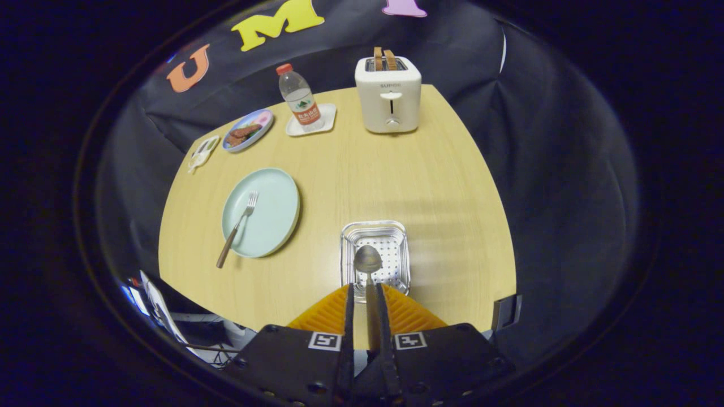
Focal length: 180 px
which one is more distant the white toaster seen at (388, 93) or the wooden table seen at (452, 186)
Answer in a sentence.
Of the white toaster seen at (388, 93) and the wooden table seen at (452, 186), the more remote from the camera is the wooden table.
what depth is the pale green plate seen at (272, 215) at
Report lengths in inches. Answer in a sentence.
The pale green plate seen at (272, 215) is at a depth of 13.2 in.
Need depth of point (389, 133) from the camera. Report lengths in inches. Answer in a sentence.
The depth at point (389, 133) is 15.6 in.
If you stretched a string from point (227, 218) straight to the wooden table seen at (452, 186), how long would it be? Report lengths in inches. Answer in a sentence.
The 3D distance between point (227, 218) and the wooden table seen at (452, 186) comes to 19.4 in.
20 in — is the metal cutlery holder seen at (396, 234) closer than that to the camera?
Yes.
